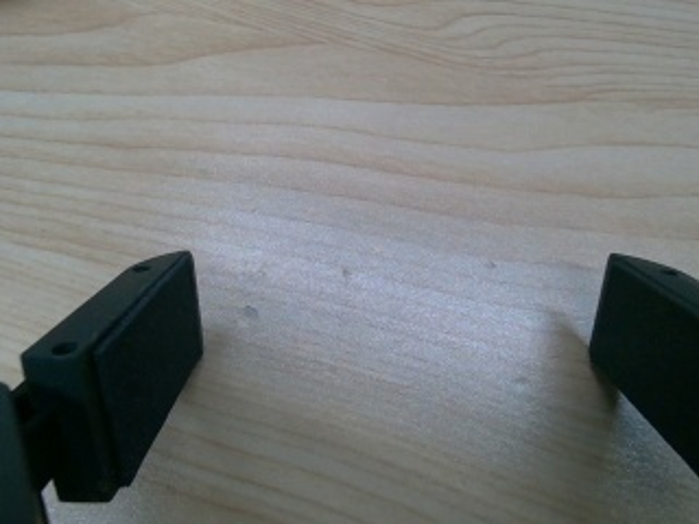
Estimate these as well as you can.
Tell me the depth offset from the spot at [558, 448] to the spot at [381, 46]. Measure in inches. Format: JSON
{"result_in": 2.0}
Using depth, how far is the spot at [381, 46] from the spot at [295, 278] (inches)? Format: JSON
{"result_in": 3.1}
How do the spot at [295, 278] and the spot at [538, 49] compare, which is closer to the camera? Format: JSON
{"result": "spot at [295, 278]"}
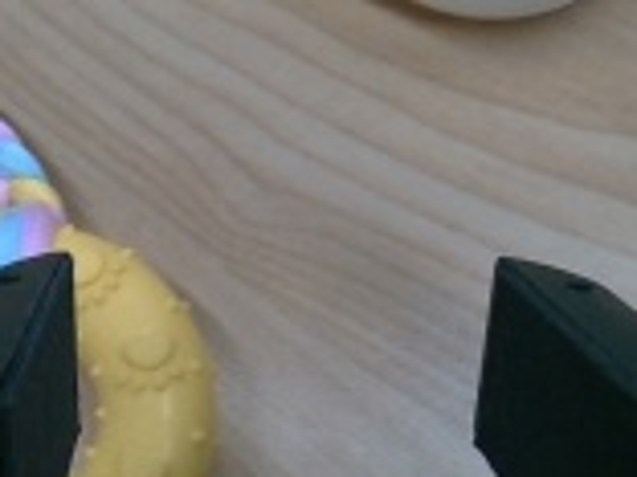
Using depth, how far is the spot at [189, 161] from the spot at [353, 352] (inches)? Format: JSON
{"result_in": 2.0}
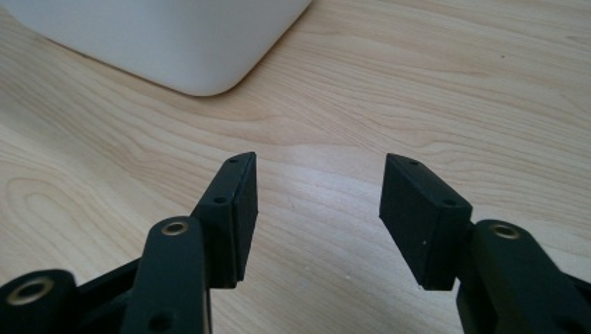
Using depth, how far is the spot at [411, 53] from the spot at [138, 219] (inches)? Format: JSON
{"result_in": 8.6}
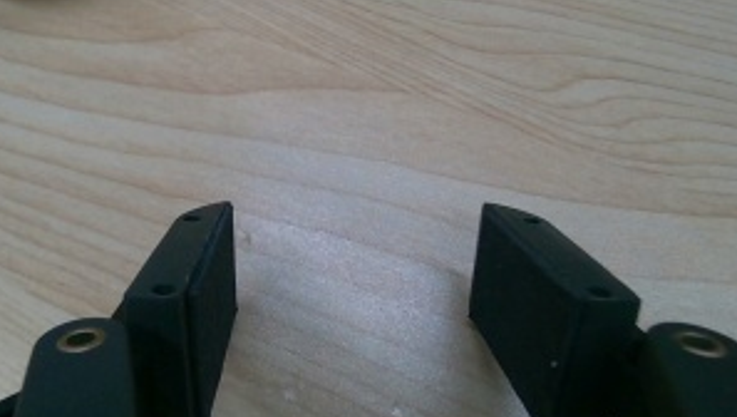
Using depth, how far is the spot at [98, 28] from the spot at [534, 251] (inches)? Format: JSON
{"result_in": 5.2}
